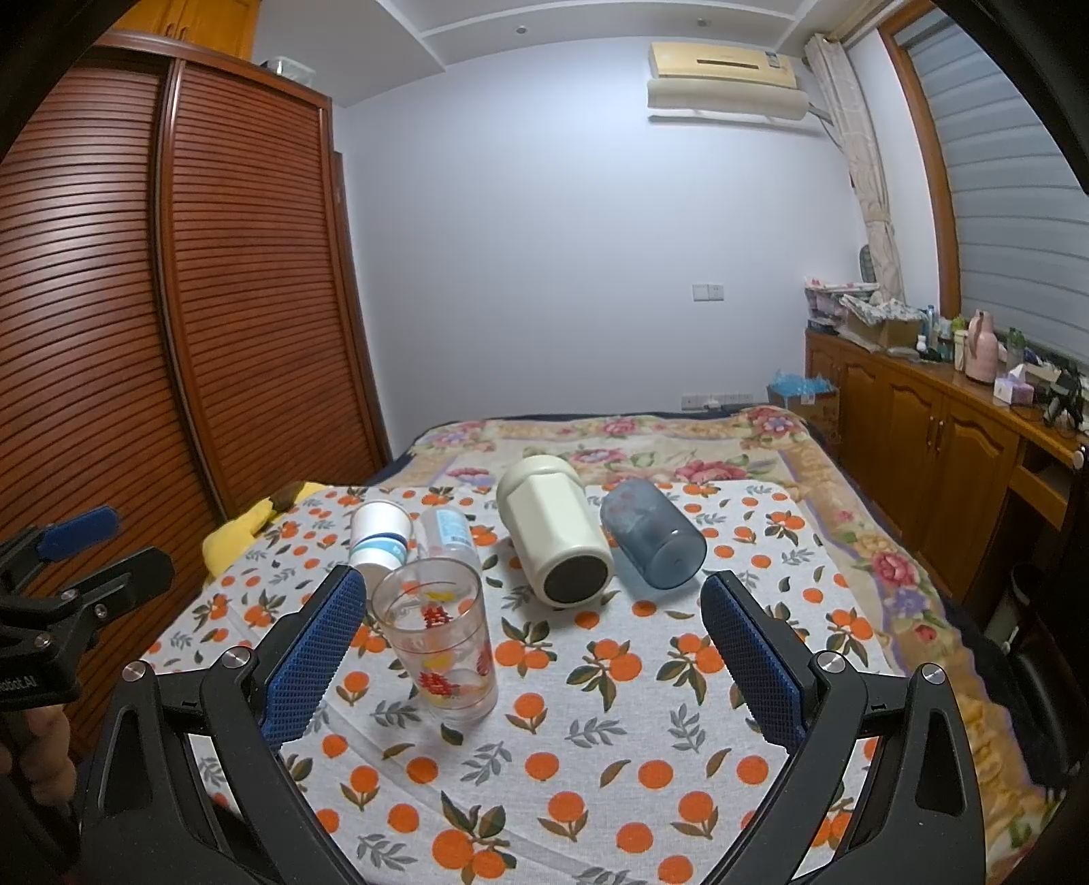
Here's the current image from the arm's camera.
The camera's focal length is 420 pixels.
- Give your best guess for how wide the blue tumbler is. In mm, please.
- Something like 61 millimeters.
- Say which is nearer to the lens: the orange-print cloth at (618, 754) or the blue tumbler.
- Closer: the orange-print cloth
